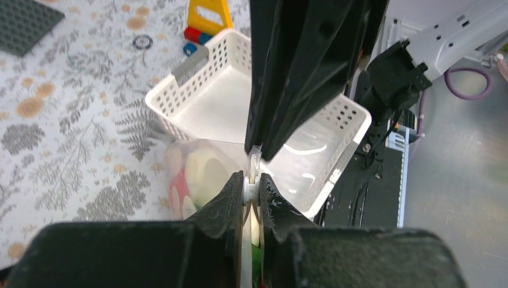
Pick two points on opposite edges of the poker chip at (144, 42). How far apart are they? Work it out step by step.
True size ≈ 4.1 cm
Edge pixels: (132, 42), (153, 42)
Size in pixels = 153 - 132 = 21 px
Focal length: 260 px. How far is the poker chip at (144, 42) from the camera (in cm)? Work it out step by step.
Distance from the camera = focal length · true size / size in pixels = 260 · 4.1 / 21 = 50.8 cm
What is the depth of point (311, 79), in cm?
13.5
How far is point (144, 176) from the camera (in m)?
0.41
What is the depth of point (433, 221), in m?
0.43
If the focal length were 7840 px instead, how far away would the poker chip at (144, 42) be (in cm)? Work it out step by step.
Distance from the camera = focal length · true size / size in pixels = 7840 · 4.1 / 21 = 1530.7 cm
